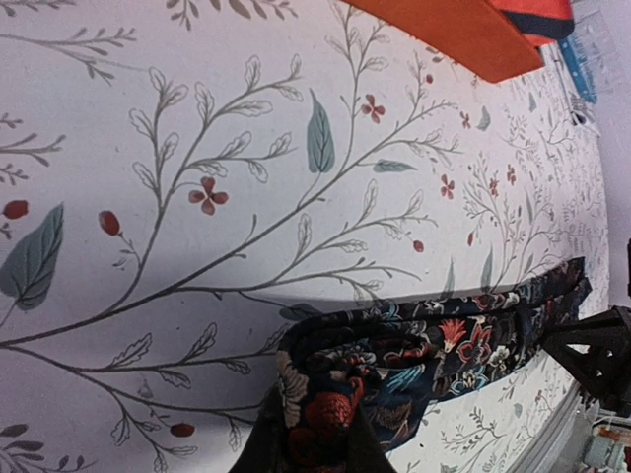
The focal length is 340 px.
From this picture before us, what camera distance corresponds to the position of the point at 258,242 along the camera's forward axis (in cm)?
11.4

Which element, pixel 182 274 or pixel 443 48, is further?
pixel 443 48

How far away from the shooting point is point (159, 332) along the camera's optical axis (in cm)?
9.4

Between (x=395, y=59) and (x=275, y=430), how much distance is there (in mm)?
173

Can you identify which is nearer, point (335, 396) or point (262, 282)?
point (335, 396)

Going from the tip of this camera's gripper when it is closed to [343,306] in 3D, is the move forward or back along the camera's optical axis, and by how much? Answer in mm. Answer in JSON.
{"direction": "forward", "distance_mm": 38}

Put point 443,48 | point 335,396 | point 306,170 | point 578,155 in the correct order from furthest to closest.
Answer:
point 578,155 > point 443,48 > point 306,170 > point 335,396

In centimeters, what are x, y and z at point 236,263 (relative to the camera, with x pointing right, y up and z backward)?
(-2.5, -1.1, -10.9)

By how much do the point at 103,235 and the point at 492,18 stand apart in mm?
207

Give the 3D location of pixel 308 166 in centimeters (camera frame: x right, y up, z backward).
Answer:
(-0.2, 2.5, -12.6)

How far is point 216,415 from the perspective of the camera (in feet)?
0.333

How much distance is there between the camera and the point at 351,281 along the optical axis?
135 mm

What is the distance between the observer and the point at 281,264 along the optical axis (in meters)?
0.118

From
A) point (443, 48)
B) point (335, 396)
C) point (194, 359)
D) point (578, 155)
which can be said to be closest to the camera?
point (335, 396)

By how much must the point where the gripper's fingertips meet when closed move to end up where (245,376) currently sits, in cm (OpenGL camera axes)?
(-2.4, 0.1, -1.5)

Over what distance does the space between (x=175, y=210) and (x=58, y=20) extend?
0.082 meters

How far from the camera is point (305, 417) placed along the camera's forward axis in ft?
0.240

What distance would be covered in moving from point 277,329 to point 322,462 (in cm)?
6.0

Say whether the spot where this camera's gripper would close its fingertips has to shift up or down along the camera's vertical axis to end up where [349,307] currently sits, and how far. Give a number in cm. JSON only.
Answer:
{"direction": "up", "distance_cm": 2.1}

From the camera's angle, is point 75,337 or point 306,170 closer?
point 75,337

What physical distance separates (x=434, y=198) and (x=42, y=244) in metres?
0.170

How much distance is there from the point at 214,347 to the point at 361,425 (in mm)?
57

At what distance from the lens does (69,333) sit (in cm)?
7.9

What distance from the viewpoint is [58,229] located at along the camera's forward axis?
0.261 feet

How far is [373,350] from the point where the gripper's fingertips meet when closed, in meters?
0.032

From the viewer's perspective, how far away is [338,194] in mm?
133

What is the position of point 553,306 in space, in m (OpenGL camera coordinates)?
(0.220, -0.069, -0.248)
